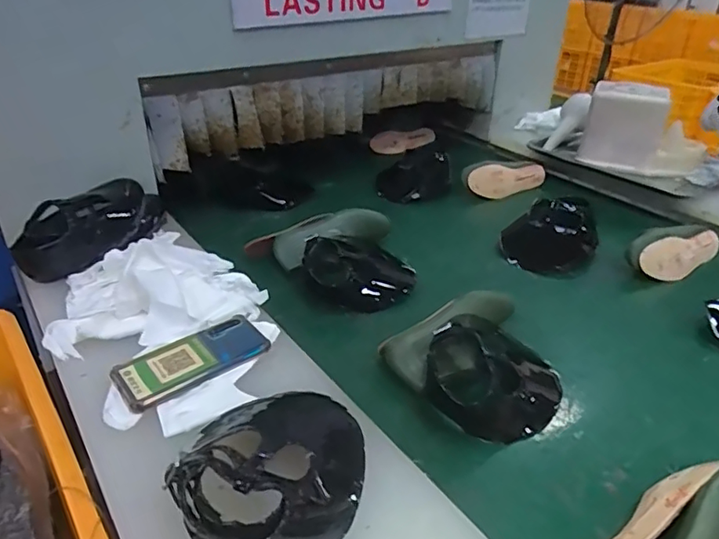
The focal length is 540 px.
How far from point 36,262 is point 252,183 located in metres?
0.433

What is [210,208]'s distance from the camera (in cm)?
105.6

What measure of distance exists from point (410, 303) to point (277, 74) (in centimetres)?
48.5

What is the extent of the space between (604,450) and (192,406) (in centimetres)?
44.4

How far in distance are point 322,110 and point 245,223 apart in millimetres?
271

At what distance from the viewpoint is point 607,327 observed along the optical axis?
77.3 centimetres

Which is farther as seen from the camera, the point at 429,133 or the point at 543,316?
the point at 429,133

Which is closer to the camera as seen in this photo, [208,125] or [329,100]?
[208,125]

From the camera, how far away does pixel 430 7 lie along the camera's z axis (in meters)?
1.054

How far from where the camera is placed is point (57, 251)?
758mm

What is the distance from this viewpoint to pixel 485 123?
52.82 inches

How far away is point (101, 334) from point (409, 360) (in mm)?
374

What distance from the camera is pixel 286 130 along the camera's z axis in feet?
3.442

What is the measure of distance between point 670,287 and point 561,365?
318 millimetres

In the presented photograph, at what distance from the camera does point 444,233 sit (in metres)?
1.168

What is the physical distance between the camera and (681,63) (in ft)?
7.985

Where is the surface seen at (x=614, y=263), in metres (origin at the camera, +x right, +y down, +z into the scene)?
(0.443, -0.010, 0.937)

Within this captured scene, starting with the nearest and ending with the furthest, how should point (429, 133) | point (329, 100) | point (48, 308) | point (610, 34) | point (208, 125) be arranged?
point (48, 308) → point (208, 125) → point (329, 100) → point (429, 133) → point (610, 34)

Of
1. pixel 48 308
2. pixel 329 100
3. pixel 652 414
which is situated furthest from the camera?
pixel 329 100

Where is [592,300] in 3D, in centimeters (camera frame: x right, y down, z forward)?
(35.9, 4.8, 83.2)

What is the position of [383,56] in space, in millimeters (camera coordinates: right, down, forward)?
(46, -423, 1069)

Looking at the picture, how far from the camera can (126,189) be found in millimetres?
855

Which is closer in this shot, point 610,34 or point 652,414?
point 652,414
